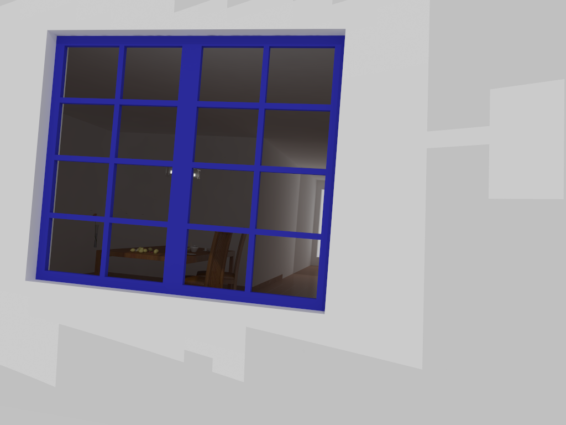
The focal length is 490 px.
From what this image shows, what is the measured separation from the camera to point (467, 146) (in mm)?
2329

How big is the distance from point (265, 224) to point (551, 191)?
6340 millimetres

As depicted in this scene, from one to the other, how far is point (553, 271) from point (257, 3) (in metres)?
1.96

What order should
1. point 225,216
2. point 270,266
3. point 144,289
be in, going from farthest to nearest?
point 270,266 → point 225,216 → point 144,289

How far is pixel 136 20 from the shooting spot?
106 inches

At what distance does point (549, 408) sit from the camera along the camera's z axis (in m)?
2.22

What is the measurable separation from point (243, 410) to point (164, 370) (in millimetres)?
467

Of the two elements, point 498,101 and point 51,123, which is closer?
point 498,101

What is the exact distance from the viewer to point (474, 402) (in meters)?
2.28

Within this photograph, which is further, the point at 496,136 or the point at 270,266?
the point at 270,266

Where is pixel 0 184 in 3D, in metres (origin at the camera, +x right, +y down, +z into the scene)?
(-1.63, -0.16, 2.82)

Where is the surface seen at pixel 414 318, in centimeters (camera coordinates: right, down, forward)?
(63, 51, 234)

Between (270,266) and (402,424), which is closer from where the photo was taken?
(402,424)

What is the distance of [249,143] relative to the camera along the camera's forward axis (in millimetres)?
7949

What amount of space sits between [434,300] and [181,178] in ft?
4.80

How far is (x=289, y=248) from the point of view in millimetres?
10807

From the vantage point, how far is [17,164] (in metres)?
2.81

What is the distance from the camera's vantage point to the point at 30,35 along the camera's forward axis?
9.25 ft

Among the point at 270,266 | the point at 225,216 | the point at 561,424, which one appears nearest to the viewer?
the point at 561,424

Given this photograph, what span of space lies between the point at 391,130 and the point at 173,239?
1291 millimetres

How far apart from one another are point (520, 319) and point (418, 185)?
2.53 ft

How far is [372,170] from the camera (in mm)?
2411

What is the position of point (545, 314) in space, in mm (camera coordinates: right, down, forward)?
(1198, 462, 2233)
